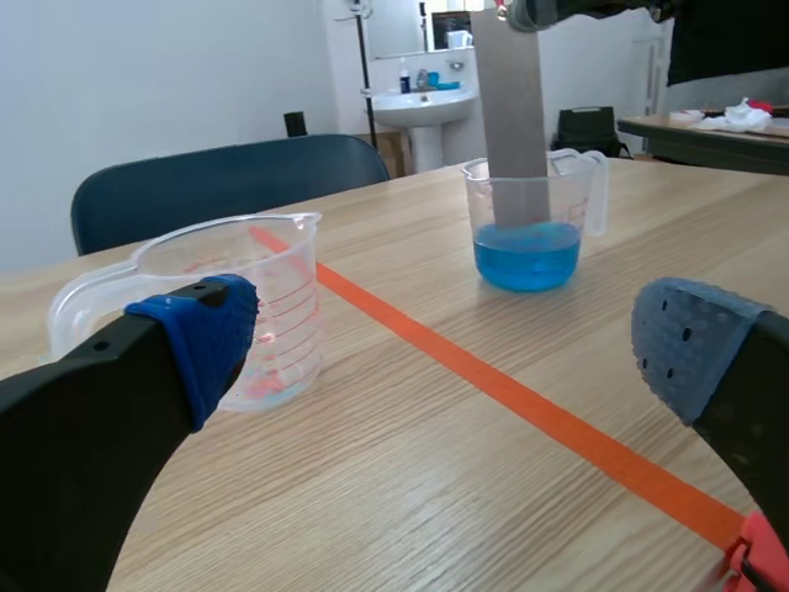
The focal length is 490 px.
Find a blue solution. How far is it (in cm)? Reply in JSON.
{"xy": [533, 258], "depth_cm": 33.7}
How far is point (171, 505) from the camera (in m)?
0.206
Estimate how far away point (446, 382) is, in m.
0.267
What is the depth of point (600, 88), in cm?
260.4
